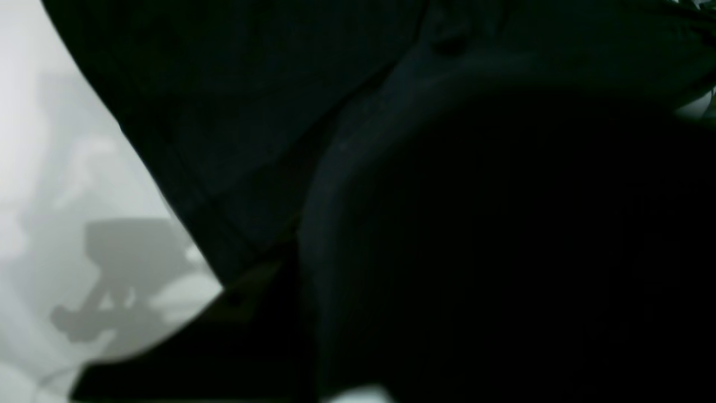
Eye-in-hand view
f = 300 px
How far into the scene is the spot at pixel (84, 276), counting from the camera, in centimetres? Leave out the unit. 22.4
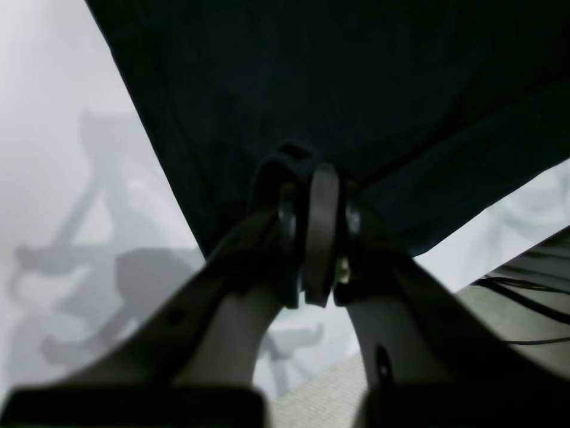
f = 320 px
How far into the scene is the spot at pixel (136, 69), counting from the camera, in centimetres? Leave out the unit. 22.4
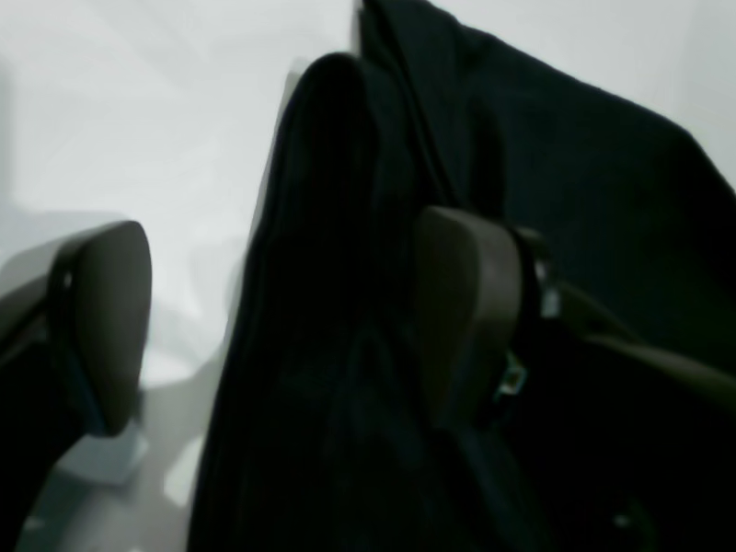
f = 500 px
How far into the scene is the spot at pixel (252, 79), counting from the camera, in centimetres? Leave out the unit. 14.3
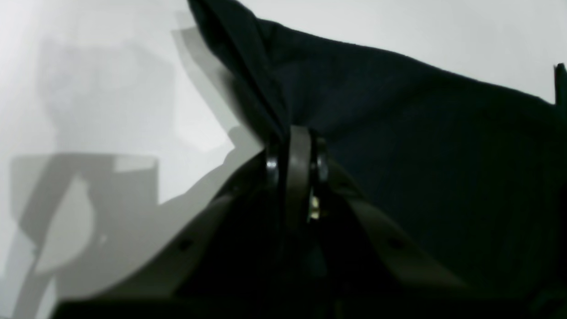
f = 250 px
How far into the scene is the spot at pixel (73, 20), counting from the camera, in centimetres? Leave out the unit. 11.7
